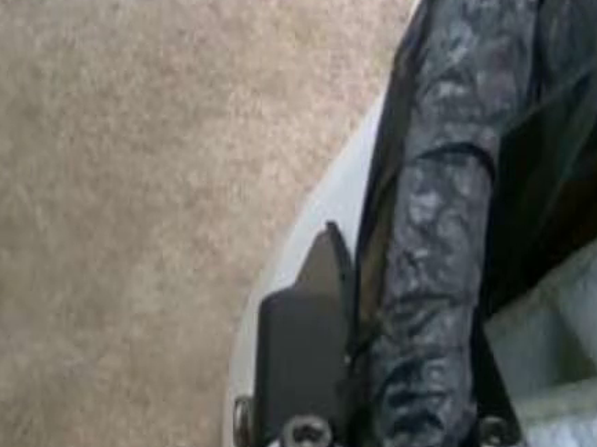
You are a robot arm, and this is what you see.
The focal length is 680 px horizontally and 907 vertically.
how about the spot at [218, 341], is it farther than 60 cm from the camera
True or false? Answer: false
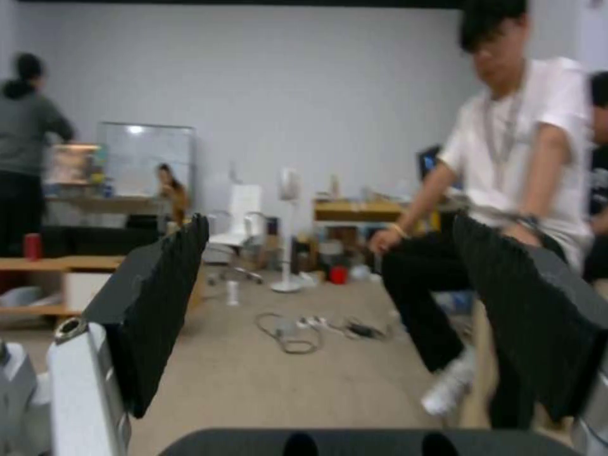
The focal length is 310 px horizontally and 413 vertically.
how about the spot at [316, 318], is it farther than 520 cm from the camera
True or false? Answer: false
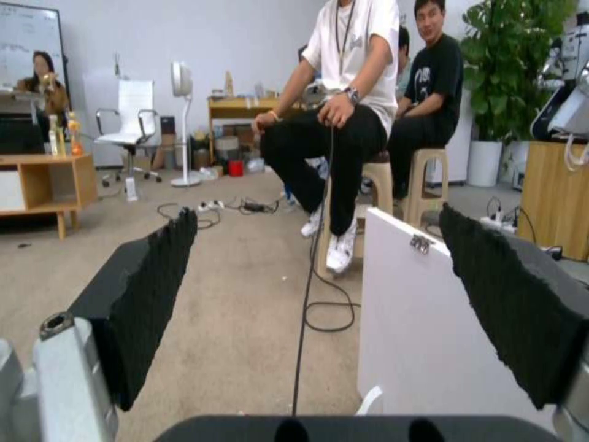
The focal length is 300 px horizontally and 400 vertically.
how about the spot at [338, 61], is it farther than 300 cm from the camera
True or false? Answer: false
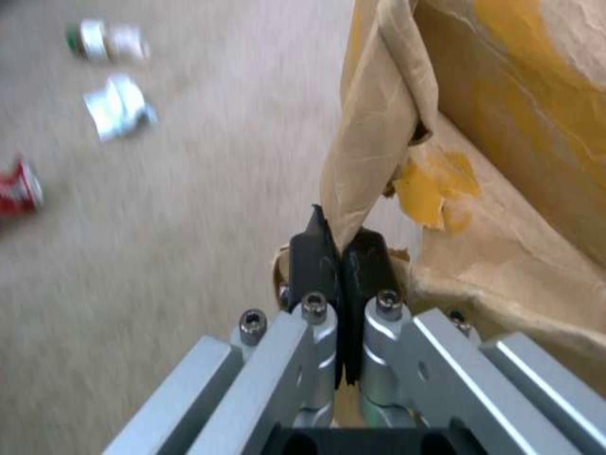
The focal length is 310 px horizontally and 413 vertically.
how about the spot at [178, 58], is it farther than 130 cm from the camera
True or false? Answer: false
